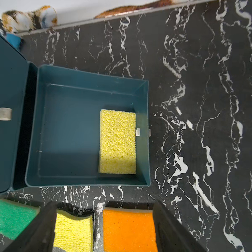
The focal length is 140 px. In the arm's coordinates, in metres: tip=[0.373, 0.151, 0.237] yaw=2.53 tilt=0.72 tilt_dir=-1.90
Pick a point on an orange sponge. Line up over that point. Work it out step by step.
Orange sponge: at (129, 231)
Where the gripper would land: (129, 179)
Gap right in the image: about -0.004 m
Gap up in the image: about -0.092 m
Image right, in the arm's axes = (cos(yaw), sin(yaw)) = (cos(2.53), sin(2.53)) = (-0.819, 0.574)
Image up, in the arm's axes = (-sin(yaw), cos(yaw)) = (-0.574, -0.819)
Move = gap right * image right + gap up * image up = -0.004 * (-0.819, 0.574) + (-0.092) * (-0.574, -0.819) = (0.056, 0.073) m
Target = tip + move = (0.373, 0.151) + (0.056, 0.073) = (0.429, 0.224) m
Distance to move = sqrt(0.056^2 + 0.073^2) = 0.092 m
Lined up to begin with (within 0.02 m)? 0.092 >= 0.02, so no
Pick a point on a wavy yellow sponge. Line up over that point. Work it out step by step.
Wavy yellow sponge: at (73, 231)
Where the gripper would land: (129, 179)
Gap right in the image: about -0.119 m
Gap up in the image: about -0.103 m
Image right, in the arm's axes = (cos(yaw), sin(yaw)) = (cos(2.53), sin(2.53)) = (-0.819, 0.574)
Image up, in the arm's axes = (-sin(yaw), cos(yaw)) = (-0.574, -0.819)
Move = gap right * image right + gap up * image up = -0.119 * (-0.819, 0.574) + (-0.103) * (-0.574, -0.819) = (0.157, 0.016) m
Target = tip + move = (0.373, 0.151) + (0.157, 0.016) = (0.530, 0.167) m
Distance to move = sqrt(0.157^2 + 0.016^2) = 0.158 m
Lined up to begin with (within 0.02 m)? 0.158 >= 0.02, so no
